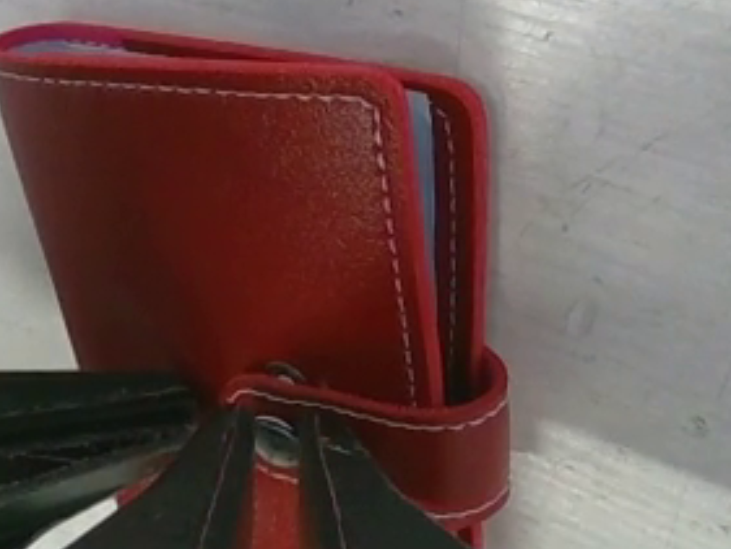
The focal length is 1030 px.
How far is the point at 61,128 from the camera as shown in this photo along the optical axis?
0.147m

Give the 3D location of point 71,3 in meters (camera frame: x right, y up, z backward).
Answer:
(-0.046, 0.042, -0.156)

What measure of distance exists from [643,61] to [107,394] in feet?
0.291

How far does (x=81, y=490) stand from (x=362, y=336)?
0.051 m

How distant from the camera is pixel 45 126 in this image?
14.9 cm

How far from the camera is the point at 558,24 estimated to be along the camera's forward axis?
0.401 feet

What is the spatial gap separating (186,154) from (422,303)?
0.038 meters

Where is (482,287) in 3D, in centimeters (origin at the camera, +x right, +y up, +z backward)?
(1.6, -0.2, -14.3)

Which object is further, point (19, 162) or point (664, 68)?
point (19, 162)

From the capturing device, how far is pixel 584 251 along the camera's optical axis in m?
0.136

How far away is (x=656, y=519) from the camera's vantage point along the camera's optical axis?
0.502ft

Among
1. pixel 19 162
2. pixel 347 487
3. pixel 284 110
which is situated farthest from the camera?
pixel 19 162

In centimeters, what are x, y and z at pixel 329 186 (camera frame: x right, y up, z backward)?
(-0.5, 1.1, -13.1)

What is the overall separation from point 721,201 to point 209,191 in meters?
0.066

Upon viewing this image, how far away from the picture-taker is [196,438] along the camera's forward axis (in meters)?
0.126

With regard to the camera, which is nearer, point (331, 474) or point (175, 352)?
point (331, 474)

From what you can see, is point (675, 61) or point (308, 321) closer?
point (675, 61)

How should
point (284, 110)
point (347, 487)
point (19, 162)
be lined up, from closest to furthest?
point (347, 487) → point (284, 110) → point (19, 162)

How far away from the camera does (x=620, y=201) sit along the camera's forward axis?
0.130m

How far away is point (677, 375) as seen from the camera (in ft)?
0.455

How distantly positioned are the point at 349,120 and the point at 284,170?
1.3 cm

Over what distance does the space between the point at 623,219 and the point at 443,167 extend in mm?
23

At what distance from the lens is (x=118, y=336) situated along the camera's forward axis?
16.9 centimetres
